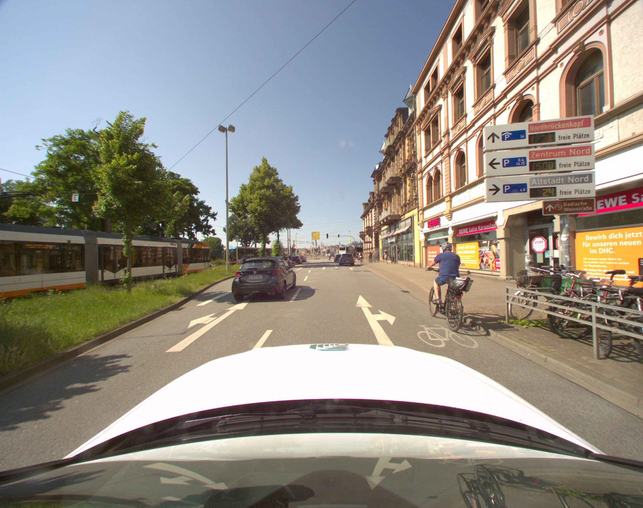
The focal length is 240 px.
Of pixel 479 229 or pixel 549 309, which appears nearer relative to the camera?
pixel 549 309

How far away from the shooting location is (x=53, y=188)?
22.2 metres

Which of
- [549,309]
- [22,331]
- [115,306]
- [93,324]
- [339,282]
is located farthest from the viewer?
[339,282]

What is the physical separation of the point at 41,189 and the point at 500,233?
37443 mm

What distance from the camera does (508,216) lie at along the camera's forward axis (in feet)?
35.6

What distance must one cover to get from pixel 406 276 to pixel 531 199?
9775 millimetres

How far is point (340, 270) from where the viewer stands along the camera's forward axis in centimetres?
2039

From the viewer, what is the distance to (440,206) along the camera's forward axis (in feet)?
56.8

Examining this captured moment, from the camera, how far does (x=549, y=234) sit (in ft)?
31.9

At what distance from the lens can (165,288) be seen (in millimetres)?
9465

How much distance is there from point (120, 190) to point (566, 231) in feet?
50.8

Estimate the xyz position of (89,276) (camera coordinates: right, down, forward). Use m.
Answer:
(-12.98, 1.31, 13.23)

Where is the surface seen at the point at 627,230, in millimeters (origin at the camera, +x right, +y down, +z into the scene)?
(8393, -622, 6704)

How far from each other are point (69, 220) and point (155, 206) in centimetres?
2532

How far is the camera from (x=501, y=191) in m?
5.48

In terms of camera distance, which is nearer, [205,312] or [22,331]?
[22,331]

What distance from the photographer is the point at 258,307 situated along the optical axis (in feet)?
23.3

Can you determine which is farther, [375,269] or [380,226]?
[380,226]

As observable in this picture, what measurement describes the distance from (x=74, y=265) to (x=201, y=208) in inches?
1589

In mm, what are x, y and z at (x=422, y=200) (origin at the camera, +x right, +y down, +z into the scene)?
(8199, -4351, 20449)

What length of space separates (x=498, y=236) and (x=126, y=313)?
1438 centimetres

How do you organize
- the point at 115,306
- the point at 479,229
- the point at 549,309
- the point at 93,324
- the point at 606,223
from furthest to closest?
the point at 479,229, the point at 606,223, the point at 115,306, the point at 93,324, the point at 549,309

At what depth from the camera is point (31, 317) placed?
5.15 meters
